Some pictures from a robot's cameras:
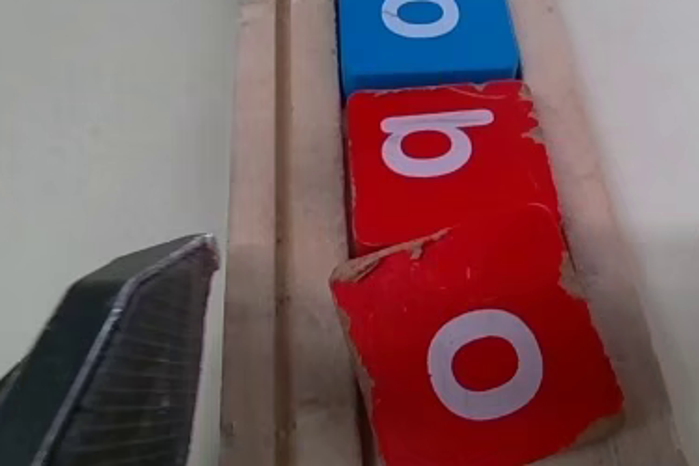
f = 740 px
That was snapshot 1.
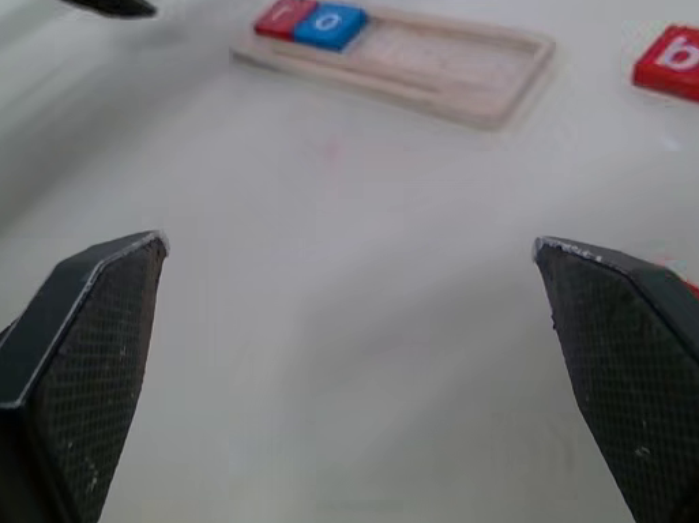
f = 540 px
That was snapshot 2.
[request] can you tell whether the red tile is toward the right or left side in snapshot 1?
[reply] right
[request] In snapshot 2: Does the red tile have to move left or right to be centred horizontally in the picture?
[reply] left
